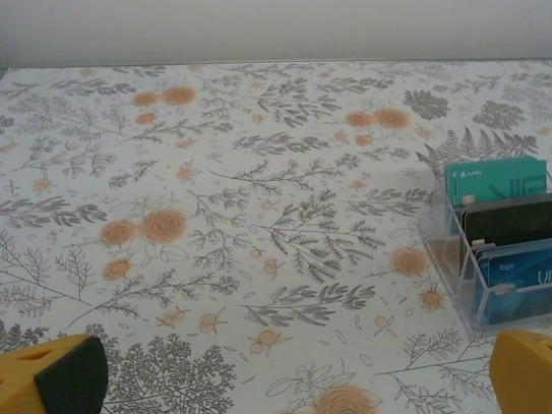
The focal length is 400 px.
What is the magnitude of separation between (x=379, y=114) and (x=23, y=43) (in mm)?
508

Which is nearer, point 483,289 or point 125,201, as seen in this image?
point 483,289

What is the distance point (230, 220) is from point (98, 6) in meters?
0.383

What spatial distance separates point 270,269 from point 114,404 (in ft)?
0.492

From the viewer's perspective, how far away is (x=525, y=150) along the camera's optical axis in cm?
44.8

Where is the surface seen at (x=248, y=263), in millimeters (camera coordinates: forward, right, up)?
(346, -23, -49)

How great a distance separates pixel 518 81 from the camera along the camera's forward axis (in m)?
0.540

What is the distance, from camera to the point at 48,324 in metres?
0.309

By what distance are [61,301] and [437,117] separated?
17.44 inches

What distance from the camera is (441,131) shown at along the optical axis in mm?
465

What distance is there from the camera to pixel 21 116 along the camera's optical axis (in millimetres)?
469

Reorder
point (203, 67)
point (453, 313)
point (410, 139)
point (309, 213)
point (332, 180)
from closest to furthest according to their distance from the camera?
1. point (453, 313)
2. point (309, 213)
3. point (332, 180)
4. point (410, 139)
5. point (203, 67)

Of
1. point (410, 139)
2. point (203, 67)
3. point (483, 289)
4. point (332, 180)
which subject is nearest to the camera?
point (483, 289)

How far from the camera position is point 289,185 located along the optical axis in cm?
40.6

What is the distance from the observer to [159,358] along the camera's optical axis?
0.964 ft

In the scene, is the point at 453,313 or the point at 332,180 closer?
the point at 453,313

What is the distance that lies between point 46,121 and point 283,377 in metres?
0.390

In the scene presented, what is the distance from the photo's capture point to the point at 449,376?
0.287m

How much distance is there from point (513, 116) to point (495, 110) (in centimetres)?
2.3

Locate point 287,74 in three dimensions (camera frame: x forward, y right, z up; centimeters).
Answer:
(53.6, 1.5, 17.8)

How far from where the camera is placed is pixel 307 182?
40.9cm

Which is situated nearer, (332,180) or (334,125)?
(332,180)

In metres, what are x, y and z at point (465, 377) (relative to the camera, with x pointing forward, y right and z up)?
(0.286, 0.138, -0.125)
